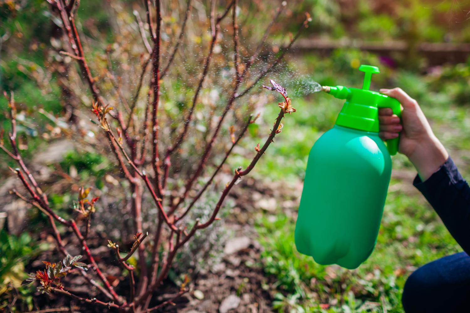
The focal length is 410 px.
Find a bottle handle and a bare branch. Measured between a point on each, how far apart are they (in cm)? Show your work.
Bottle handle: at (398, 113), depth ≈ 66.6 cm
Bare branch: at (216, 170), depth ≈ 65.8 cm
Gap in the image plane ≈ 30.7 cm
Depth gap = 66.6 - 65.8 = 0.8 cm
Total distance = √(gap in the image plane² + depth gap²) = √(30.7² + 0.8²) = 30.7 cm
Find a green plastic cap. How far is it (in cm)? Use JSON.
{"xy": [364, 106], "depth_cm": 60.0}
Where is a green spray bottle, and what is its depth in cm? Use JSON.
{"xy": [347, 180], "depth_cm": 58.5}
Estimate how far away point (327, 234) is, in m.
0.611
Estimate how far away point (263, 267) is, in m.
0.873
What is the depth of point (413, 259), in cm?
92.8
